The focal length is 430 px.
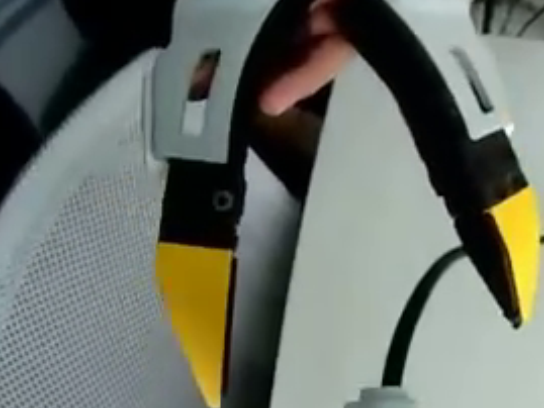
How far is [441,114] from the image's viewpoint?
0.406 feet

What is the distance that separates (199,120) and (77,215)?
0.551ft

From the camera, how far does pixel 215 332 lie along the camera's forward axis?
11.6 cm

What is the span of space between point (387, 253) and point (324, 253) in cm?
4.8

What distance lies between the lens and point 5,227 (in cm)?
20.8

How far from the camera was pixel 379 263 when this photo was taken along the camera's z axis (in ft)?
1.007

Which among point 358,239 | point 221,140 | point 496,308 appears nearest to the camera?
point 221,140

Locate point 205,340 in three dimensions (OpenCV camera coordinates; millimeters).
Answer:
(-20, 38, 117)

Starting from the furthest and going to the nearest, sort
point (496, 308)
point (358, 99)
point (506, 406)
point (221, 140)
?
point (358, 99), point (496, 308), point (506, 406), point (221, 140)

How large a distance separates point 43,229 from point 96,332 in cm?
6.9

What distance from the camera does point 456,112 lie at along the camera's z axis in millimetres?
121

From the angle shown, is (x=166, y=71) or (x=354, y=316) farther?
(x=354, y=316)

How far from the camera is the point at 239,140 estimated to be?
0.408 feet

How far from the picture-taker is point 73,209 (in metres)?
0.245

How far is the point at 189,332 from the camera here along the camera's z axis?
0.384 feet

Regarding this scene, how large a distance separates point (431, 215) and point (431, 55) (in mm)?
225

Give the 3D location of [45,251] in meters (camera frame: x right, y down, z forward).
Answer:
(-0.135, 0.024, 0.227)

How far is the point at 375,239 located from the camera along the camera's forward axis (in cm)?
32.2

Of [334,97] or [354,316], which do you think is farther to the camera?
[334,97]

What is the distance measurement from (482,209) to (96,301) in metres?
0.224

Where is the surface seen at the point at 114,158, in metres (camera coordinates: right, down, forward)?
(-0.105, -0.031, 0.269)

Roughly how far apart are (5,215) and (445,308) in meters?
0.289

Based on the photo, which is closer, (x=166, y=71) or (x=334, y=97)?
(x=166, y=71)
